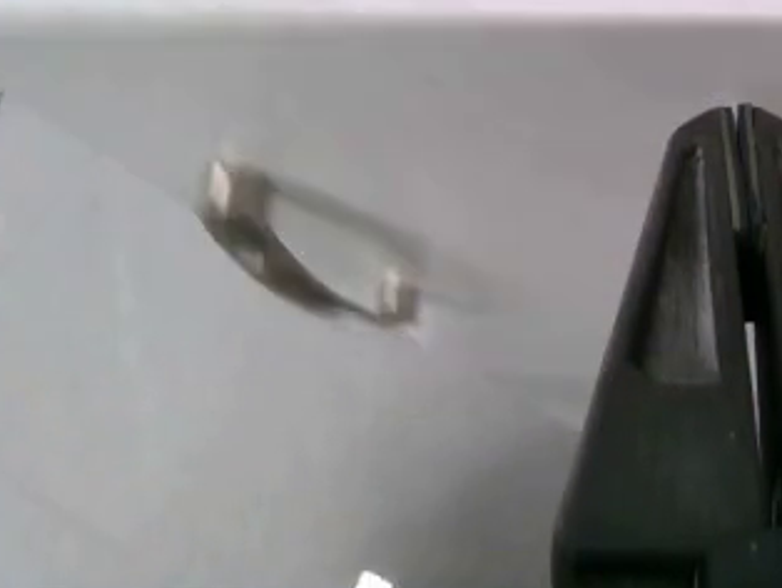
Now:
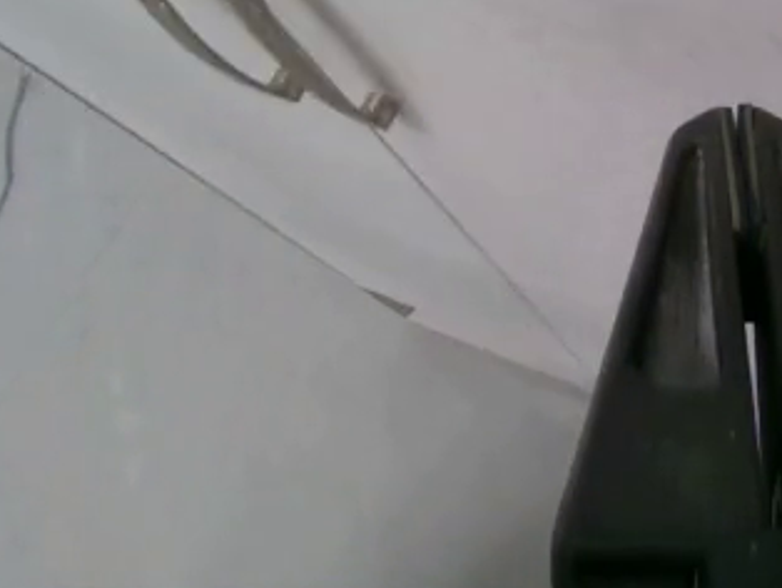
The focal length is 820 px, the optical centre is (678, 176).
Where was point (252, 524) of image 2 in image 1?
[247, 416]
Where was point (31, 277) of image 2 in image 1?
[43, 145]
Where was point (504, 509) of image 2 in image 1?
[500, 431]
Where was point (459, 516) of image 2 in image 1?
[454, 433]
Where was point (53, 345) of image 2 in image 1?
[61, 215]
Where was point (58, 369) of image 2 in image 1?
[64, 240]
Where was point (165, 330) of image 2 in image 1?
[176, 214]
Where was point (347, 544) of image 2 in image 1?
[340, 446]
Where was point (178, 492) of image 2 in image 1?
[175, 375]
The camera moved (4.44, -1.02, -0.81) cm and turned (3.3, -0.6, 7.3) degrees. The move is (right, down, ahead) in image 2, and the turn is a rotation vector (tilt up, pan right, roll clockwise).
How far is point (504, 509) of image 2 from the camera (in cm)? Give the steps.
In image 1: (500, 431)
Lens distortion: small
Without the rotation = (500, 431) rotated by (-3.3, 0.6, -7.3) degrees = (543, 504)
Shift in x = 543 - 504 = 39 px
Pixels from centre = 543 - 678 = -135 px
Depth = (focal length × move right - pixels from centre × move ahead) / shift = (820 × 4.44 - (-135) × (-0.81)) / 39 = (3640.8 - 109.35) / 39 = 3531.45 / 39 = 90.5 cm
